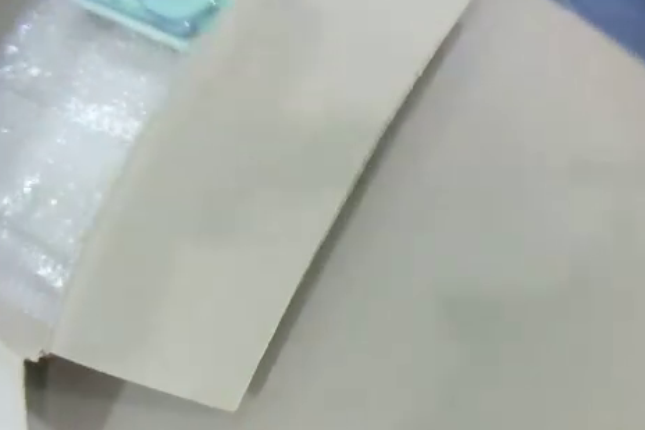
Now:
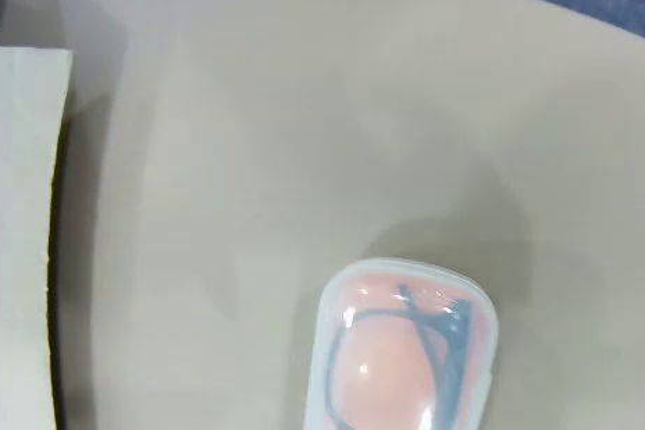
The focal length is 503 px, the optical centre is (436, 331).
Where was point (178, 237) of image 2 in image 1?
[487, 106]
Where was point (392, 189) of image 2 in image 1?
[600, 127]
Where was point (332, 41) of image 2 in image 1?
[583, 58]
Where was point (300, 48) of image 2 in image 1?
[569, 54]
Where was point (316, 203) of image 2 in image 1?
[566, 120]
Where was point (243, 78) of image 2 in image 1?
[541, 53]
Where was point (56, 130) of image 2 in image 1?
[446, 18]
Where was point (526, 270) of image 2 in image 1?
out of view
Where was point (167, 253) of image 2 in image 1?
[477, 112]
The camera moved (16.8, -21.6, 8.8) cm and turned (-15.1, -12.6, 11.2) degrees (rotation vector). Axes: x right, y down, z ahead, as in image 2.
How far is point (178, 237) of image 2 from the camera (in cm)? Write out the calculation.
Same point in image 1: (487, 106)
Lens distortion: too large to triangulate
Depth by eye ≈ 18.3 cm
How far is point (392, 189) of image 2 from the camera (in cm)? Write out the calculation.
Same point in image 1: (600, 127)
Lens distortion: too large to triangulate
Depth by eye ≈ 17.5 cm
